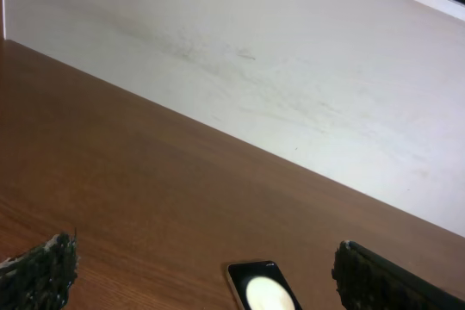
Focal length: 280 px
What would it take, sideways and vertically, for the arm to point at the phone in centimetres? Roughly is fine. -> right: 6; down: 20
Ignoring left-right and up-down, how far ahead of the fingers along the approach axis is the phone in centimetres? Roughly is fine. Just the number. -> 14
